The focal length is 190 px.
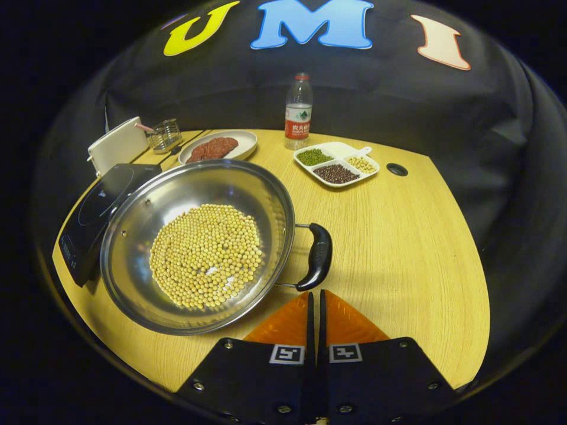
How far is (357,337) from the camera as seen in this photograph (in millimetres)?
74

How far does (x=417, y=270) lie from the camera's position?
0.669ft

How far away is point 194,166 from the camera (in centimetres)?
27.2

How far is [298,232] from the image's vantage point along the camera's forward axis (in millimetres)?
274

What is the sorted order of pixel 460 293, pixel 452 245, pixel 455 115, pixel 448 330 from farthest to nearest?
pixel 455 115, pixel 452 245, pixel 460 293, pixel 448 330

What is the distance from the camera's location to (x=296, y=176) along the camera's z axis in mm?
380

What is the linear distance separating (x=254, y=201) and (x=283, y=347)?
0.21 m

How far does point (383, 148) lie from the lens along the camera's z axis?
47.4 centimetres

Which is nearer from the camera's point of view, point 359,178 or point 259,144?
point 359,178

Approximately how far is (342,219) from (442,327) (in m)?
0.24

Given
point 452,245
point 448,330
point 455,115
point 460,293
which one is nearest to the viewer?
point 448,330

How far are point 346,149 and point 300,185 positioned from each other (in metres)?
0.19

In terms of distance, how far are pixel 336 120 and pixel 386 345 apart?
1.932 ft

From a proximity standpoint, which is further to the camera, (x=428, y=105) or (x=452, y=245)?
(x=428, y=105)

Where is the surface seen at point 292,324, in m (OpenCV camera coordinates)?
(0.003, 0.075, 0.095)

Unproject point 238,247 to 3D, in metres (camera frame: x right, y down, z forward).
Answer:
(-0.057, 0.049, 0.232)

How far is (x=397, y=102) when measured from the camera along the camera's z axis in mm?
375

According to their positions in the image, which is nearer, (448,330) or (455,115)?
(448,330)

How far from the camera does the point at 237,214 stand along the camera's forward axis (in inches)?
10.45

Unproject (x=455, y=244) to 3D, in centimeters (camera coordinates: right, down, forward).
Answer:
(29.2, 6.2, 22.2)

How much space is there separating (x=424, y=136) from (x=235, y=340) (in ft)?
2.13

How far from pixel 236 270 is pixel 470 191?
756 mm

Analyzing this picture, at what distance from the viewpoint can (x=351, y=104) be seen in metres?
0.44
